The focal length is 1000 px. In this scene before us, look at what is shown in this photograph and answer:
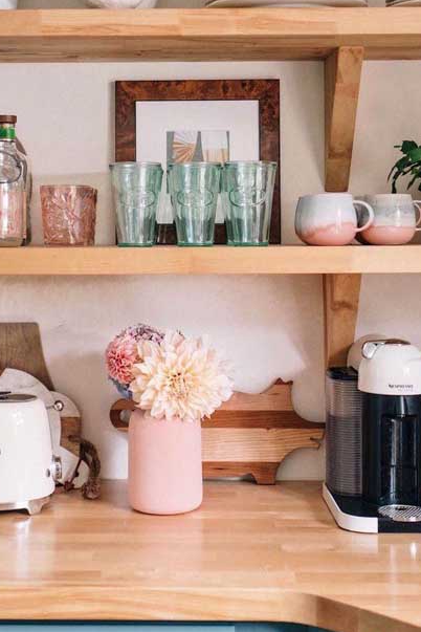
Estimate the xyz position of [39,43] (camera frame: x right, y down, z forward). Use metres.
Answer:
(-0.31, -0.50, 1.82)

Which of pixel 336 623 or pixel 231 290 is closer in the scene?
pixel 336 623

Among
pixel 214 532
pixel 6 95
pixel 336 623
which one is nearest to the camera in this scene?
pixel 336 623

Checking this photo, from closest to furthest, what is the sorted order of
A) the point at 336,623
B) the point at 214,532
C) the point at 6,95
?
the point at 336,623, the point at 214,532, the point at 6,95

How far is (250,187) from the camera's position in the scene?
1799 millimetres

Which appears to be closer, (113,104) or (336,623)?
(336,623)

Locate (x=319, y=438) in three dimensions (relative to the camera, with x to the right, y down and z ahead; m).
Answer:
(0.22, 0.25, 2.05)

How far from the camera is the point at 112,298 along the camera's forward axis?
6.79 ft

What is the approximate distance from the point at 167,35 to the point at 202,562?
893mm

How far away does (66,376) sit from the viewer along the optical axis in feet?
6.80

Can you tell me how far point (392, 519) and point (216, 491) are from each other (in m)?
0.41

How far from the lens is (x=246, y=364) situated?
2.08m

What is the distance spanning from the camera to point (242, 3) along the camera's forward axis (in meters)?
1.72

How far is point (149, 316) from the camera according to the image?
2076mm

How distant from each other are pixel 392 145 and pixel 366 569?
908 millimetres

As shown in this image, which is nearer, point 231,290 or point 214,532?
point 214,532

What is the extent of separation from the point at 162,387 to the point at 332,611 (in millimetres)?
530

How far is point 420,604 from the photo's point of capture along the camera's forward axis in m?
1.39

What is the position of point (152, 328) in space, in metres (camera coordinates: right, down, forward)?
(-0.11, 0.02, 1.92)

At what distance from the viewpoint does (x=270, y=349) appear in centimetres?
208

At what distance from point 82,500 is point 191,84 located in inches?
33.8

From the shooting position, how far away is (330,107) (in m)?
1.93

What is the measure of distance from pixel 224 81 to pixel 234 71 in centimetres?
3
